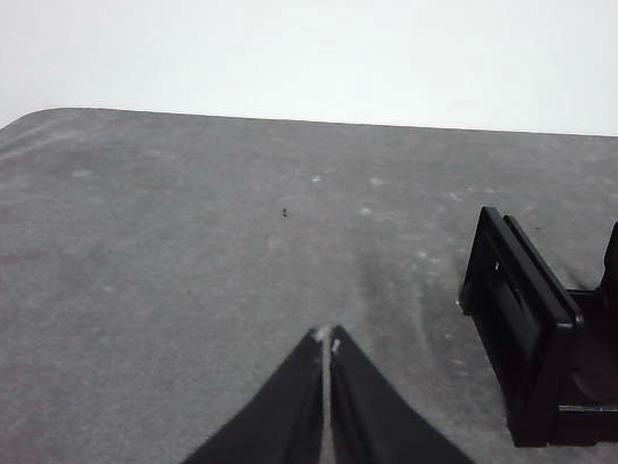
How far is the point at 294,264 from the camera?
407mm

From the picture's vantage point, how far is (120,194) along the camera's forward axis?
0.501 m

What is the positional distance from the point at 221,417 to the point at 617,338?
0.255 metres

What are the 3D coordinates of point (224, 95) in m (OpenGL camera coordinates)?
(-0.115, 0.187, -0.712)

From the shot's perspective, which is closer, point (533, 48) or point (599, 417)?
point (599, 417)

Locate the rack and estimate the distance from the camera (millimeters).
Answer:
(547, 339), 237 millimeters

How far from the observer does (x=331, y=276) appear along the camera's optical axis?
1.295 feet

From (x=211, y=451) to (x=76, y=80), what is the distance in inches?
28.91

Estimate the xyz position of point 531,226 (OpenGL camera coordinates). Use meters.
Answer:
(0.208, 0.005, -0.480)

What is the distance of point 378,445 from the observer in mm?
76

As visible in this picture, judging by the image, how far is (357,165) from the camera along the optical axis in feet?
1.944

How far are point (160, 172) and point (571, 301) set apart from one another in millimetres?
427

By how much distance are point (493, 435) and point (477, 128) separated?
0.542 m

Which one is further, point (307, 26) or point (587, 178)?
point (307, 26)

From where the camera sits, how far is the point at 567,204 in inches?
20.71

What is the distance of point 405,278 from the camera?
0.395 m

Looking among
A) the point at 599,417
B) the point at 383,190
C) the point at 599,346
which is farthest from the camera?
the point at 383,190

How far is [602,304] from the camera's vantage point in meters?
0.350
